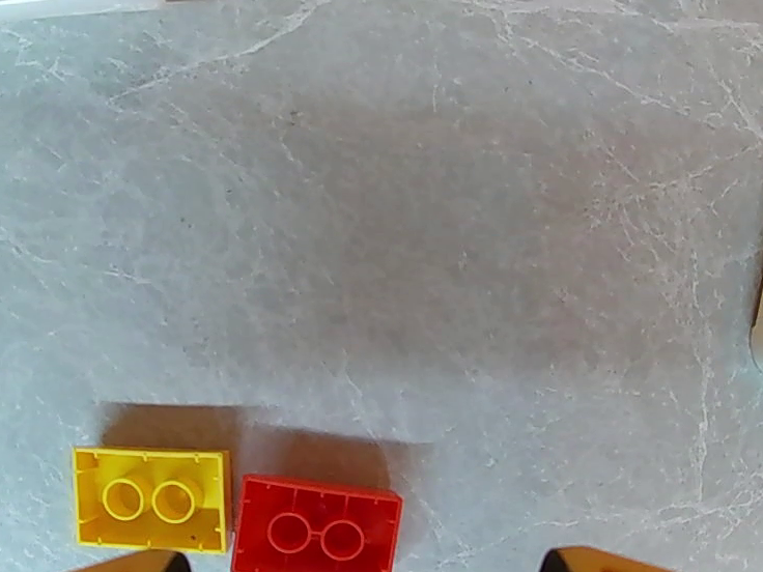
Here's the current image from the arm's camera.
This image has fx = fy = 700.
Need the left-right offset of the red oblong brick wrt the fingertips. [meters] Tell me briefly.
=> 0.011 m to the left, more or less.
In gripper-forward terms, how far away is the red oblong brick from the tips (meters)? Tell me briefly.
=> Close to 0.069 m.
